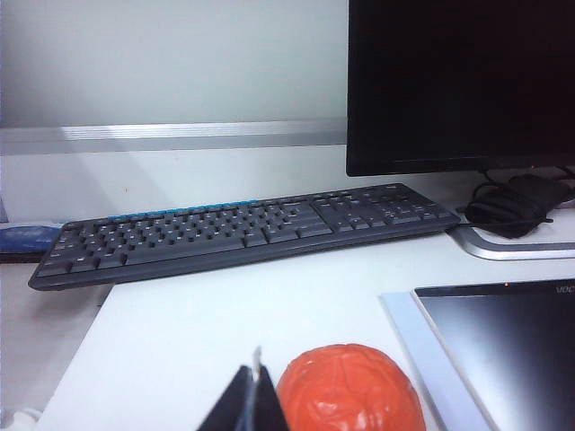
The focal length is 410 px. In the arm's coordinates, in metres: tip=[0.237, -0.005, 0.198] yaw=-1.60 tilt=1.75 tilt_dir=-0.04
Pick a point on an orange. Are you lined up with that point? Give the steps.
Orange: pixel (352, 391)
Where the gripper would land if it went straight down: below the picture
Offset right in the picture ≈ 0.034 m
Offset up in the picture ≈ 0.072 m
Picture right, in the arm's axes = (cos(yaw), sin(yaw)) = (cos(-1.60), sin(-1.60)) = (-0.029, -1.000)
Picture up, in the arm's axes = (-sin(yaw), cos(yaw)) = (1.000, -0.029)
Move = offset right * picture right + offset up * picture up = 0.034 * (-0.029, -1.000) + 0.072 * (1.000, -0.029) = (0.071, -0.036) m
Goal = tip + move = (0.237, -0.005) + (0.071, -0.036) = (0.308, -0.041) m
Length of the move = sqrt(0.071^2 + (-0.036)^2) = 0.080 m
Lined up (within 0.02 m)? 0.080 >= 0.02, so no
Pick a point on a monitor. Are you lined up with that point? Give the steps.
Monitor: pixel (460, 85)
Where the gripper would land if it went straight down: below the picture
Offset right in the picture ≈ 0.166 m
Offset up in the picture ≈ 0.334 m
Picture right, in the arm's axes = (cos(yaw), sin(yaw)) = (cos(-1.60), sin(-1.60)) = (-0.029, -1.000)
Picture up, in the arm's axes = (-sin(yaw), cos(yaw)) = (1.000, -0.029)
Move = offset right * picture right + offset up * picture up = 0.166 * (-0.029, -1.000) + 0.334 * (1.000, -0.029) = (0.329, -0.176) m
Goal = tip + move = (0.237, -0.005) + (0.329, -0.176) = (0.566, -0.181) m
Length of the move = sqrt(0.329^2 + (-0.176)^2) = 0.373 m
Lined up (within 0.02 m)? 0.373 >= 0.02, so no
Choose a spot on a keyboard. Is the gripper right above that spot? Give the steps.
Keyboard: pixel (243, 229)
Where the gripper would land if it went straight down: below the picture
Offset right in the picture ≈ -0.048 m
Offset up in the picture ≈ 0.335 m
Picture right, in the arm's axes = (cos(yaw), sin(yaw)) = (cos(-1.60), sin(-1.60)) = (-0.029, -1.000)
Picture up, in the arm's axes = (-sin(yaw), cos(yaw)) = (1.000, -0.029)
Move = offset right * picture right + offset up * picture up = -0.048 * (-0.029, -1.000) + 0.335 * (1.000, -0.029) = (0.336, 0.038) m
Goal = tip + move = (0.237, -0.005) + (0.336, 0.038) = (0.573, 0.033) m
Length of the move = sqrt(0.336^2 + 0.038^2) = 0.338 m
Lined up (within 0.02 m)? 0.338 >= 0.02, so no
